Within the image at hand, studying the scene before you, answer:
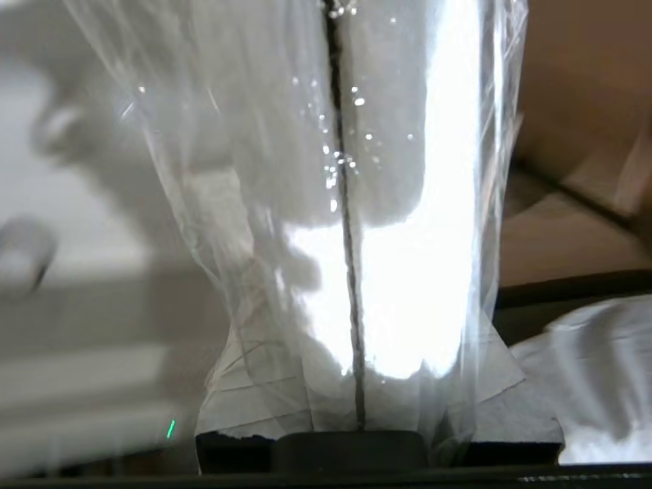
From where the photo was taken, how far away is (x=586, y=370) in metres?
0.913

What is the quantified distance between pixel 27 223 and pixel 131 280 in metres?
0.120

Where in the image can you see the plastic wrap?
(350, 203)

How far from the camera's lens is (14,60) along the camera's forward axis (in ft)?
1.217

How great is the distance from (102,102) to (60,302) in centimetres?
23.1

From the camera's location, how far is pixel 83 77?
39.4cm

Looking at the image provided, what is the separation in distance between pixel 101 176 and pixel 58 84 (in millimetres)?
93

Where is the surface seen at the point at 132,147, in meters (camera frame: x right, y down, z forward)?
(-0.193, -0.098, 0.437)

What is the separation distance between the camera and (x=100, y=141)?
1.393 feet

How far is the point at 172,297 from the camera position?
0.517m

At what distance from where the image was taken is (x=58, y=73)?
386mm

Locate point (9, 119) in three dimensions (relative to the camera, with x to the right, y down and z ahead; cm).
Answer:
(-28.9, -11.4, 39.3)

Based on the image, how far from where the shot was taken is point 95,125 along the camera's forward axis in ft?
1.368

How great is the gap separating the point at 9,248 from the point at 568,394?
0.973 m

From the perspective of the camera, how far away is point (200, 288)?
0.522m
